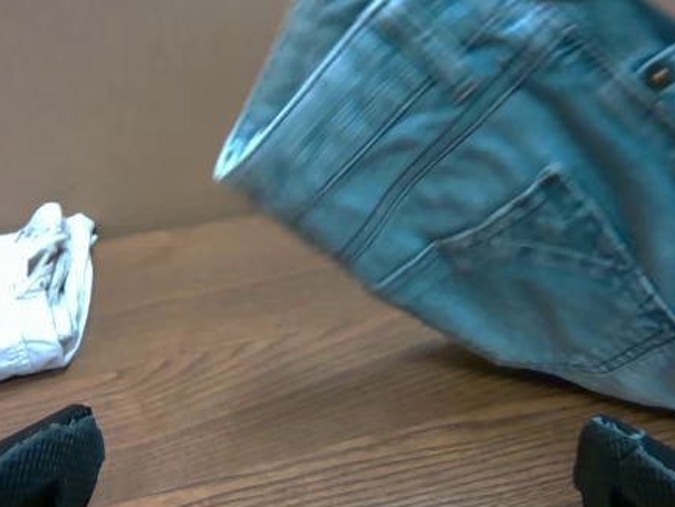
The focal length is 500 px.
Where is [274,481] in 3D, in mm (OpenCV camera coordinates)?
(-36, 130, 286)

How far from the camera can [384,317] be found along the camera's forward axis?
414mm

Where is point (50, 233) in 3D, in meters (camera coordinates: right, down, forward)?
(-0.282, -0.020, 0.493)

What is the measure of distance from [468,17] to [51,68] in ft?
1.627

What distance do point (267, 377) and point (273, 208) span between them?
157mm

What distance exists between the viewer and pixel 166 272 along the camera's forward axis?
0.516 metres

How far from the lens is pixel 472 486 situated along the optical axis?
0.272m

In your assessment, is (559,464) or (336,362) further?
(336,362)

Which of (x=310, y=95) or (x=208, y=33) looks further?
(x=208, y=33)

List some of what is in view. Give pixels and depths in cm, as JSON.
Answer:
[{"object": "shorts", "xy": [524, 208], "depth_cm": 23.0}]

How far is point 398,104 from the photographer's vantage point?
215 millimetres

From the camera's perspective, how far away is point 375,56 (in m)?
0.205

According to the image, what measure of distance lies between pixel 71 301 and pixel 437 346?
0.320 m

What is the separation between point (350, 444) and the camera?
30.4 cm

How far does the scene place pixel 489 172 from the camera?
22.6 centimetres

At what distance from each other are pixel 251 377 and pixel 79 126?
0.376m

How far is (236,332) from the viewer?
414mm

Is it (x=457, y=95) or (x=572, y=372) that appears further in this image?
(x=572, y=372)
